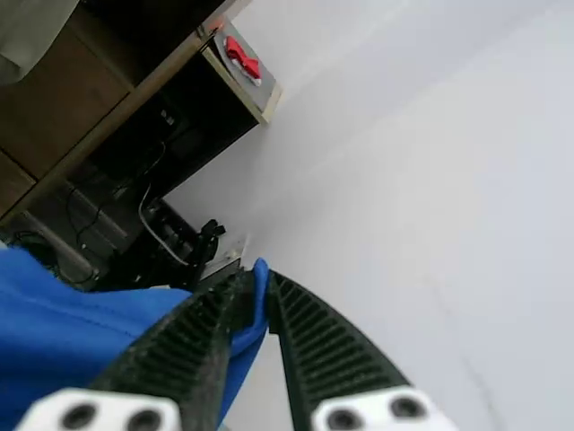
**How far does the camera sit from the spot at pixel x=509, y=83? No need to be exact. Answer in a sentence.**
I'd estimate 79 cm.

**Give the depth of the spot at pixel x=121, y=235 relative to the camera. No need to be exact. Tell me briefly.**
About 139 cm.

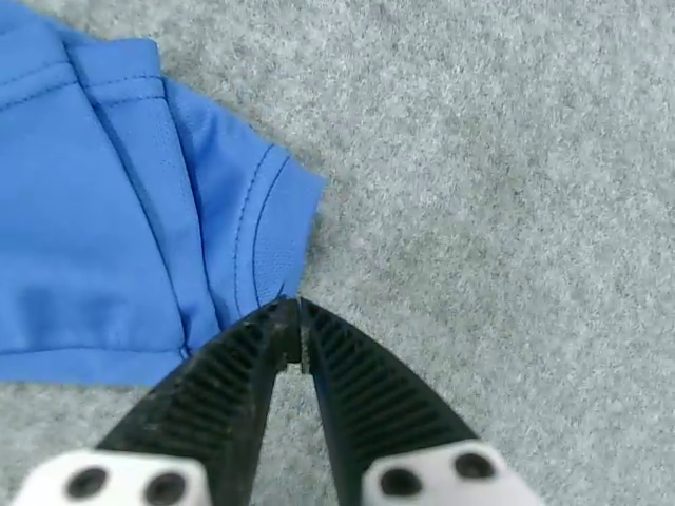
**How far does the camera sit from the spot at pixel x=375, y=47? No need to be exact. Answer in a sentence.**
I'd estimate 20 cm.

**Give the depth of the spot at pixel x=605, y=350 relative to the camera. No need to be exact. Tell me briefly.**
About 25 cm.

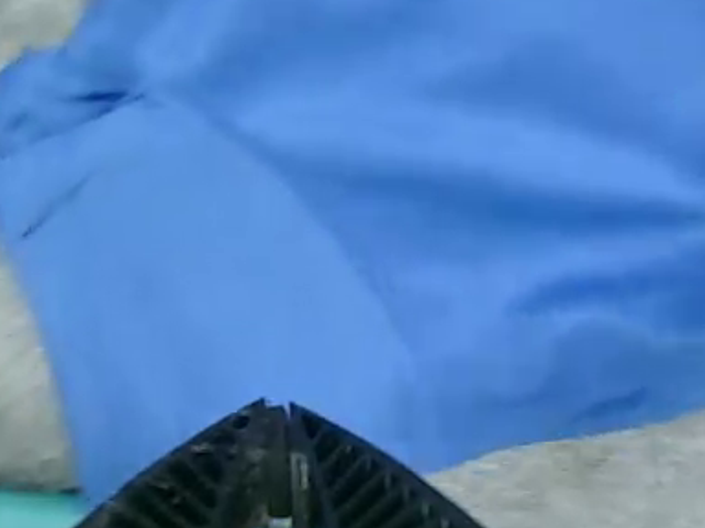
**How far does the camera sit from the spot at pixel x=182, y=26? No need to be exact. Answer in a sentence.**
I'd estimate 20 cm.

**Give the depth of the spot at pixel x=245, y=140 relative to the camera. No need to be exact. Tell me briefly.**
About 21 cm.

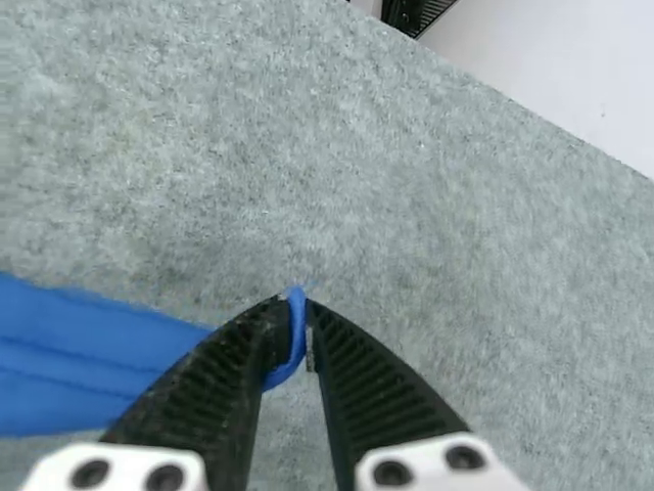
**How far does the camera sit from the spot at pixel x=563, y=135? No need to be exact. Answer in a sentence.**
I'd estimate 27 cm.

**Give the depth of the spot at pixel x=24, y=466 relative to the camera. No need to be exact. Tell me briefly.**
About 16 cm.

